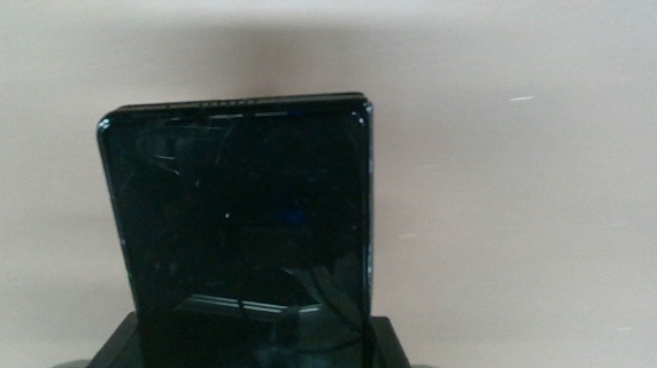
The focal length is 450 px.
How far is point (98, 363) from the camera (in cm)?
12.0
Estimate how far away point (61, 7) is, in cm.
21.2
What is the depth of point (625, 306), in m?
0.275
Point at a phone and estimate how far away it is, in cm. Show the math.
Position in the image: (241, 196)
Edges: (126, 268), (371, 268)
Span in the image = 371 - 126 = 245 px
Physical span ≈ 7.0 cm
Distance from the camera = focal length * physical span / span in the image = 450 * 7.0 / 245 = 12.9 cm
